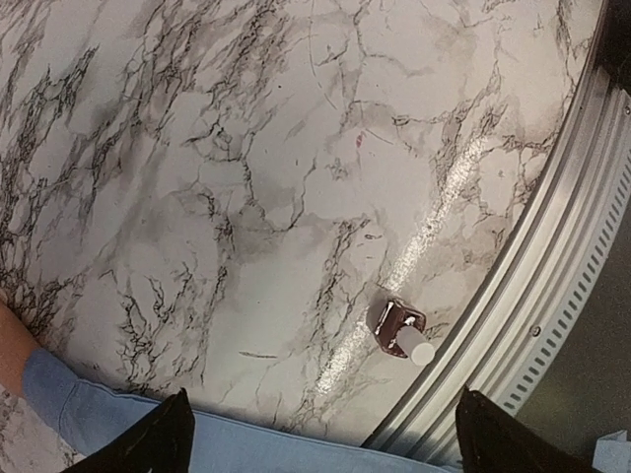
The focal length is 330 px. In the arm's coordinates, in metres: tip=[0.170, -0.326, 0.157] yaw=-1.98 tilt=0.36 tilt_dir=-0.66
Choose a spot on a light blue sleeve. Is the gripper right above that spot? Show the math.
Light blue sleeve: pixel (89, 414)
Where the gripper would land: (306, 299)
Offset right in the picture ≈ -0.180 m
Offset up in the picture ≈ -0.089 m
Picture right, in the arm's axes = (cos(yaw), sin(yaw)) = (cos(-1.98), sin(-1.98)) = (-0.398, -0.917)
Picture up, in the arm's axes = (-sin(yaw), cos(yaw)) = (0.917, -0.398)
Move = offset right · picture right + offset up · picture up = -0.180 · (-0.398, -0.917) + (-0.089) · (0.917, -0.398) = (-0.010, 0.200) m
Goal = tip + move = (0.170, -0.326) + (-0.010, 0.200) = (0.160, -0.126) m
Distance to move = √((-0.010)² + 0.200²) = 0.200 m
Lined up (within 0.02 m)? 0.200 ≥ 0.02, so no
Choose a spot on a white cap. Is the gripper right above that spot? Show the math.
White cap: pixel (412, 342)
Where the gripper would land: (306, 299)
Offset right in the picture ≈ 0.061 m
Offset up in the picture ≈ -0.016 m
Picture right, in the arm's axes = (cos(yaw), sin(yaw)) = (cos(-1.98), sin(-1.98)) = (-0.398, -0.917)
Picture up, in the arm's axes = (-sin(yaw), cos(yaw)) = (0.917, -0.398)
Move = offset right · picture right + offset up · picture up = 0.061 · (-0.398, -0.917) + (-0.016) · (0.917, -0.398) = (-0.039, -0.050) m
Goal = tip + move = (0.170, -0.326) + (-0.039, -0.050) = (0.131, -0.376) m
Distance to move = √((-0.039)² + (-0.050)²) = 0.063 m
Lined up (within 0.02 m)? 0.063 ≥ 0.02, so no
